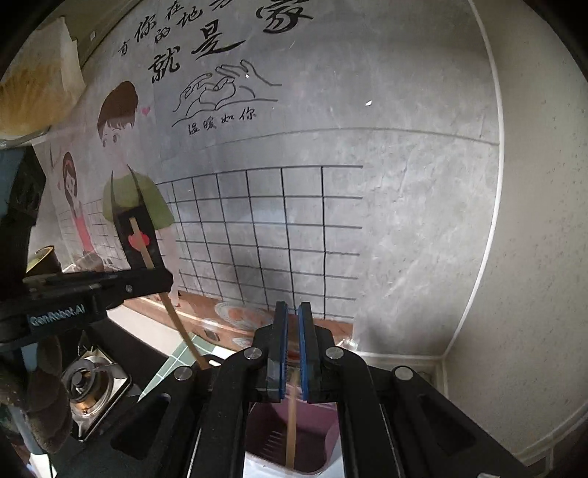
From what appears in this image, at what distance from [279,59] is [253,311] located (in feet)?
1.071

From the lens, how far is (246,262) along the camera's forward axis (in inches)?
11.29

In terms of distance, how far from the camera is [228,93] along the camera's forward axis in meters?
0.192

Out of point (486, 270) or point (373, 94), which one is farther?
point (486, 270)

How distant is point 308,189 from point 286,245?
7.0 centimetres

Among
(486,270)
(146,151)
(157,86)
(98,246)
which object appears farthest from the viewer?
(98,246)

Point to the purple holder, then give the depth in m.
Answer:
(312, 441), 0.219 m

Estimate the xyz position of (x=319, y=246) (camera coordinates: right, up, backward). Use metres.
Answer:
(0.028, 0.003, -0.242)

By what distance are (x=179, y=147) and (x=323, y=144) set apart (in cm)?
18.2

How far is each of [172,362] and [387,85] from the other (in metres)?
0.501

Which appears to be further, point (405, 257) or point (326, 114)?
point (405, 257)

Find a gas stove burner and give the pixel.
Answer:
(82, 378)

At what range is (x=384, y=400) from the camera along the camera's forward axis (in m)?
0.063

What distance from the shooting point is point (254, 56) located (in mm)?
164

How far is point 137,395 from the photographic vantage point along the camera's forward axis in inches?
10.61

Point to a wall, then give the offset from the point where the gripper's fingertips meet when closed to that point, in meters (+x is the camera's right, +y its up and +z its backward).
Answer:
(368, 220), offset (0.072, 0.065, -0.083)

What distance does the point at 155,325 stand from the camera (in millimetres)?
446

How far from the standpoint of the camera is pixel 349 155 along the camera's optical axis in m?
0.189

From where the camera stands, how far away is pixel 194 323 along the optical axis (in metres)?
0.389

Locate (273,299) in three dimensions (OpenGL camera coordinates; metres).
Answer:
(-0.026, -0.068, -0.301)
